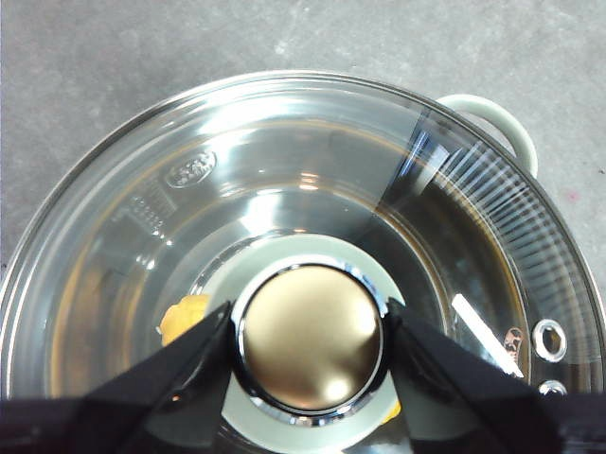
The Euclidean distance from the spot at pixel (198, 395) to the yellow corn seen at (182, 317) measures 10.5 centimetres.
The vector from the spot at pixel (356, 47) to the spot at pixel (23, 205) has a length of 29.2 centimetres.
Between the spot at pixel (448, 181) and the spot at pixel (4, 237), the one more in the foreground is the spot at pixel (448, 181).
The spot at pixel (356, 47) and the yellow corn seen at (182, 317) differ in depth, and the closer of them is the yellow corn seen at (182, 317).
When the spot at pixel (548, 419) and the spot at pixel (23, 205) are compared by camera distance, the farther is the spot at pixel (23, 205).
